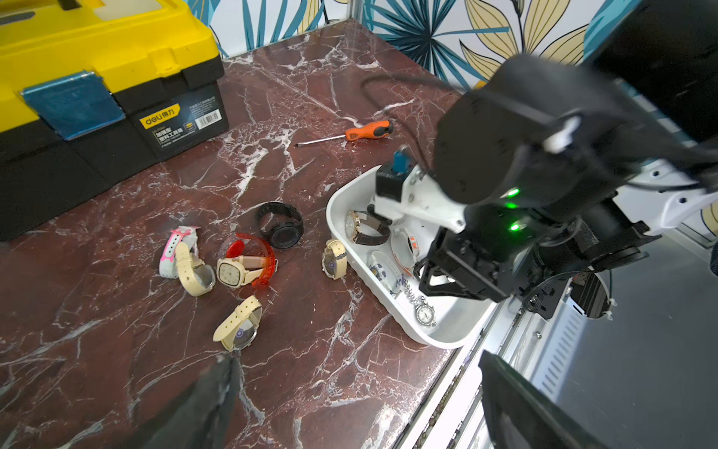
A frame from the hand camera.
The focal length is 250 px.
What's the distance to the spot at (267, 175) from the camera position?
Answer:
0.436 m
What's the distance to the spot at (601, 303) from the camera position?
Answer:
0.408 m
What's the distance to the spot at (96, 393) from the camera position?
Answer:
0.268 m
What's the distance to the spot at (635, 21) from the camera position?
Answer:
0.130 m
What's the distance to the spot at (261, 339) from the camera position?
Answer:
0.316 m
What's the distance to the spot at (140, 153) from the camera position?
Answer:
0.376 m
